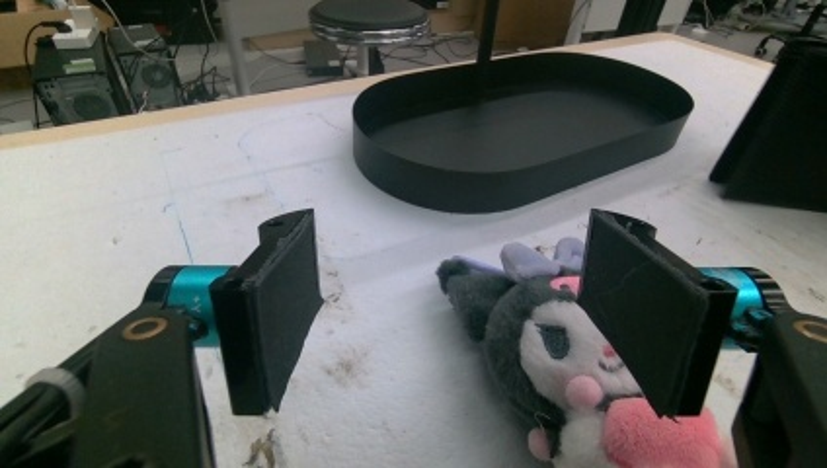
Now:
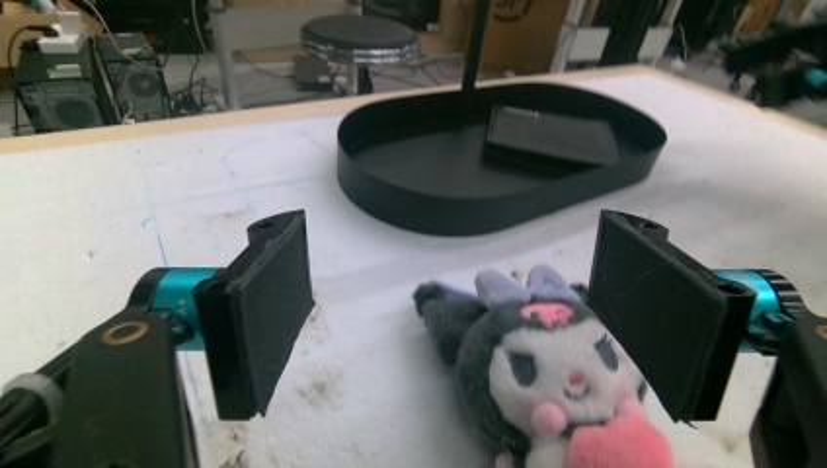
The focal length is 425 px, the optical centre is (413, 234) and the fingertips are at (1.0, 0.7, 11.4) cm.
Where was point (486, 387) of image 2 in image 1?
[517, 361]
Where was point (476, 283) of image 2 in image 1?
[502, 258]
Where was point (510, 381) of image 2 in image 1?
[542, 354]
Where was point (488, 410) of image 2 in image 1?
[520, 384]
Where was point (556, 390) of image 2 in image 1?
[591, 363]
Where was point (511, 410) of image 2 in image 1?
[544, 383]
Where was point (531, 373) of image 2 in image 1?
[564, 345]
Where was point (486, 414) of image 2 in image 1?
[518, 388]
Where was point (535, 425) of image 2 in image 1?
[570, 398]
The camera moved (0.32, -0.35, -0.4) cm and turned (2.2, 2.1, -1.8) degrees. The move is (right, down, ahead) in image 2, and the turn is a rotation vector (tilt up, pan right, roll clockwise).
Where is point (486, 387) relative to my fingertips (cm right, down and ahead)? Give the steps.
In image 1: (517, 361)
Lens distortion: small
Corrected for the turn = (517, 361) rotated by (-2.2, -2.1, 1.8) degrees = (498, 381)
Parallax in x = 498 - 486 = 12 px
Pixels from centre = 498 - 413 = 85 px
Depth = (focal length · move right - pixels from centre · move ahead) / parallax = (425 · 0.32 - 85 · (-0.4)) / 12 = (136 - (-34)) / 12 = 170 / 12 = 14.2 cm
Right of the camera = (x - centre x) · depth / focal length = (486 - 413) · 14.2 / 425 = 2.4 cm
Down from the camera = (y - centre y) · depth / focal length = (387 - 234) · 14.2 / 425 = 5.1 cm
Offset = (right, down, depth) - fingertips = (2.4, 5.1, 14.2) - (1.0, 0.7, 11.4) = (1.4, 4.4, 2.8) cm
Between the fingers? no
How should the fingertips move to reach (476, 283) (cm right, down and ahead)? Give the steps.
In image 1: (502, 258)
Lens distortion: small
Corrected for the turn = (502, 258) rotated by (-2.2, -2.1, 1.8) degrees = (485, 277)
Parallax in x = 485 - 476 = 9 px, too small to triangulate
Estimated depth ≈ 18.9 cm
Right of the camera = (x - centre x) · depth / focal length = (476 - 413) · 18.9 / 425 = 2.8 cm
Down from the camera = (y - centre y) · depth / focal length = (283 - 234) · 18.9 / 425 = 2.2 cm
Offset = (right, down, depth) - fingertips = (2.8, 2.2, 18.9) - (1.0, 0.7, 11.4) = (1.8, 1.5, 7.5) cm
Between the fingers? no
